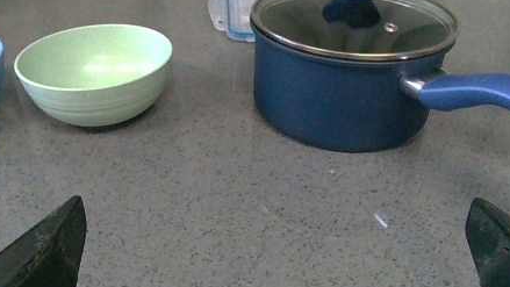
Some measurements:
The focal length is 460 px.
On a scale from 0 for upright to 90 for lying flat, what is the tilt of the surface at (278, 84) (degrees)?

3

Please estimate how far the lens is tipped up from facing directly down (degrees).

54

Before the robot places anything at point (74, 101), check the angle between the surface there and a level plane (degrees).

80

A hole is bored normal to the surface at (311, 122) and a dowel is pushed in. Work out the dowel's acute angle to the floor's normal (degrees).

87

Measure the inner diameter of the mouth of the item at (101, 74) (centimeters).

12.5

